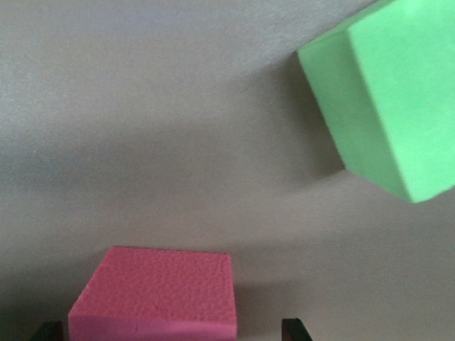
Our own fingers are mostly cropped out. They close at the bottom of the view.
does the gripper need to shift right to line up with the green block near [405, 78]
Yep

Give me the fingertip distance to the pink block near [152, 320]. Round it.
About 4 centimeters from the pink block near [152, 320].

